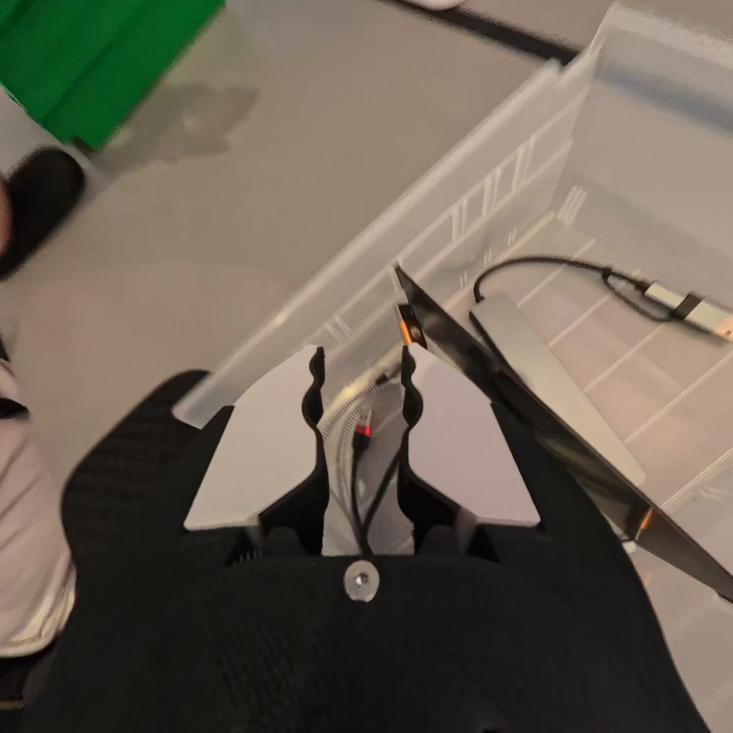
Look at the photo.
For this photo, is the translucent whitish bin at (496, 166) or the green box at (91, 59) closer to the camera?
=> translucent whitish bin
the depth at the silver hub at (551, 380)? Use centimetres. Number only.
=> 19.4
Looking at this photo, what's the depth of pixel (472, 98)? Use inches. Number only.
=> 10.7
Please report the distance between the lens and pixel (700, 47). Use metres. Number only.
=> 0.125
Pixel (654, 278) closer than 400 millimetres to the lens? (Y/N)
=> Y
